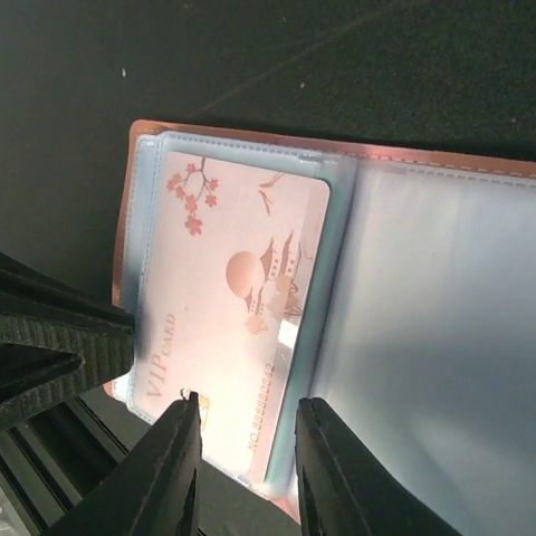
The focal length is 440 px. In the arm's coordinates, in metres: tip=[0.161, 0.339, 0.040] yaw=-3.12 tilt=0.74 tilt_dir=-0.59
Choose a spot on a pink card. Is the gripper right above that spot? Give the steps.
Pink card: at (235, 303)
Going straight down, the gripper lands at: (297, 394)
Offset right in the picture ≈ -0.019 m
Offset up in the picture ≈ 0.022 m
Picture right, in the arm's axes = (cos(yaw), sin(yaw)) = (cos(-3.12), sin(-3.12)) = (-1.000, -0.022)
Picture up, in the arm's axes = (-sin(yaw), cos(yaw)) = (0.022, -1.000)
Move = offset right × picture right + offset up × picture up = -0.019 × (-1.000, -0.022) + 0.022 × (0.022, -1.000) = (0.019, -0.022) m
Goal = tip + move = (0.161, 0.339) + (0.019, -0.022) = (0.180, 0.317) m
Distance to move = √(0.019² + (-0.022)²) = 0.029 m
Lined up (within 0.02 m)? 0.029 ≥ 0.02, so no
